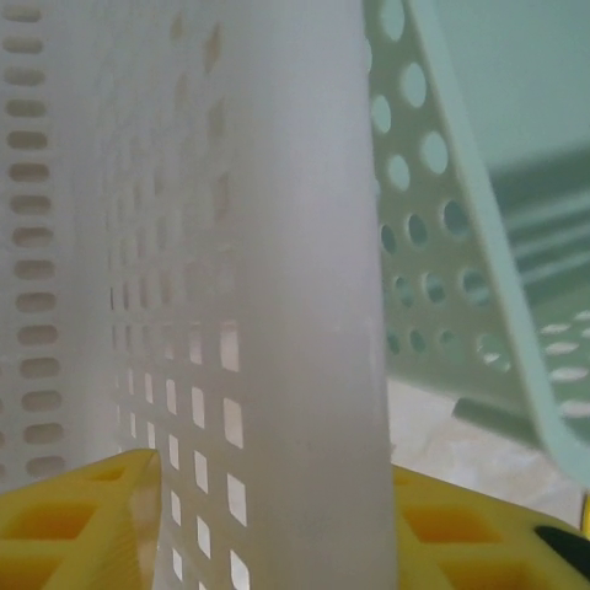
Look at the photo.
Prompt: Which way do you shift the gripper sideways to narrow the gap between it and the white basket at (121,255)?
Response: left

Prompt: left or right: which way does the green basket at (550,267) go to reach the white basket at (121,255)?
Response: left

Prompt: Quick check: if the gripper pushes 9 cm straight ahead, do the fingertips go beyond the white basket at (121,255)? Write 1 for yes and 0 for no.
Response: 1

